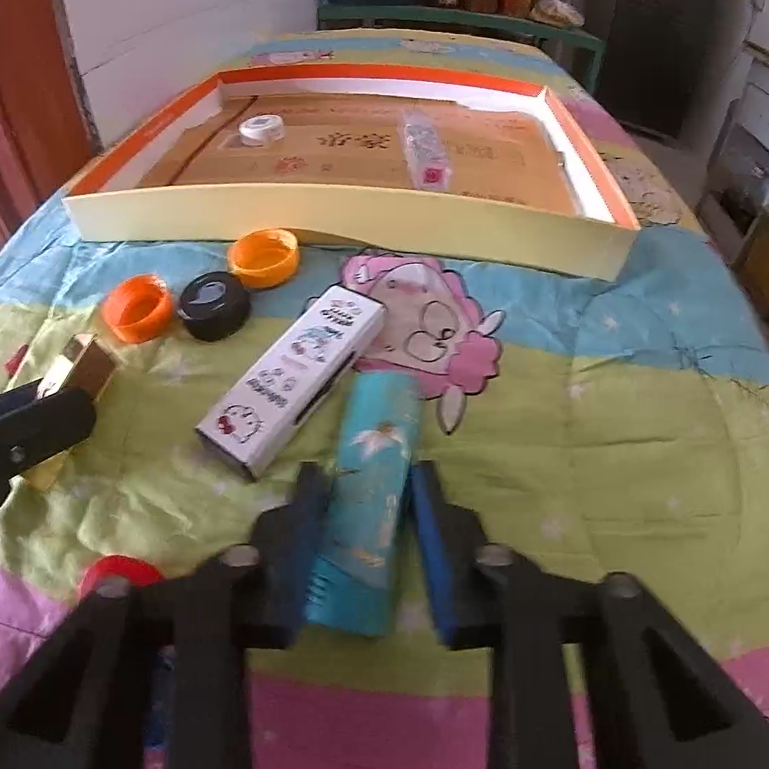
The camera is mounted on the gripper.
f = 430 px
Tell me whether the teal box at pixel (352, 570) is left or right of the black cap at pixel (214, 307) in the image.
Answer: right
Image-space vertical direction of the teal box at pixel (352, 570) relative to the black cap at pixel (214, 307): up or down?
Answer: down
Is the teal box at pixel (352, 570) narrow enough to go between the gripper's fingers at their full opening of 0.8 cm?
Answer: no
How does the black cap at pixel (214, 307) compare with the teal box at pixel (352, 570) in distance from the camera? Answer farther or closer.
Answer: farther
